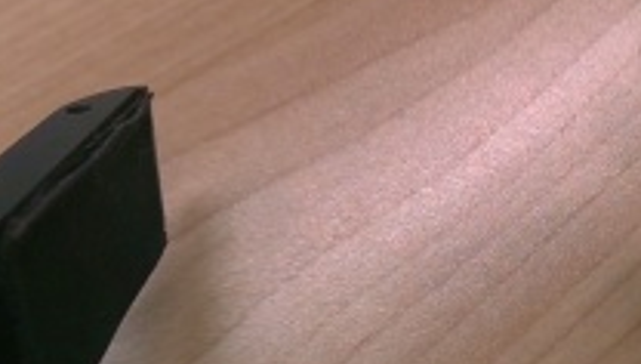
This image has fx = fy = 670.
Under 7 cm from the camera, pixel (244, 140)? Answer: no
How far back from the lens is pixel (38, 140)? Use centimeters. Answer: 8.2
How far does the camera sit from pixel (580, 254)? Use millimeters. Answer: 109
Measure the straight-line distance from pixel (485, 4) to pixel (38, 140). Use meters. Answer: 0.086
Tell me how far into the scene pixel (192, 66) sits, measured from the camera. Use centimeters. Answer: 12.8
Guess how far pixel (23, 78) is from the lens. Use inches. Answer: 5.1
